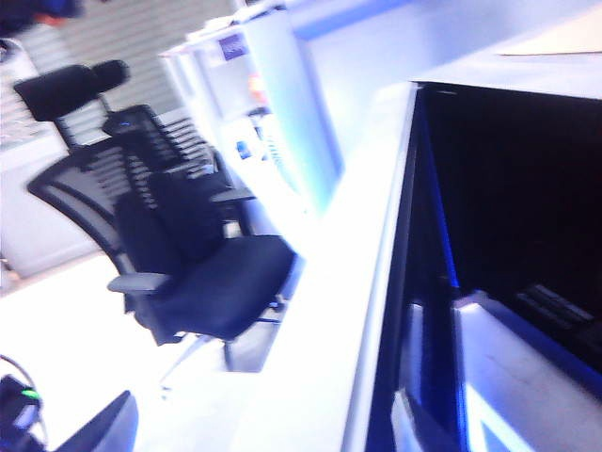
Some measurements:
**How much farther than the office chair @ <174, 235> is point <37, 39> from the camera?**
Along the depth axis, point <37, 39> lies beyond the office chair @ <174, 235> by 120cm.

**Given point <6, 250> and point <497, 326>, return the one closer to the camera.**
Between point <6, 250> and point <497, 326>, the one that comes first in depth is point <497, 326>.

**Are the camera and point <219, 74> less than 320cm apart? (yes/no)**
yes

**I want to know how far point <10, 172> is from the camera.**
By my estimate, point <10, 172> is 308cm from the camera.

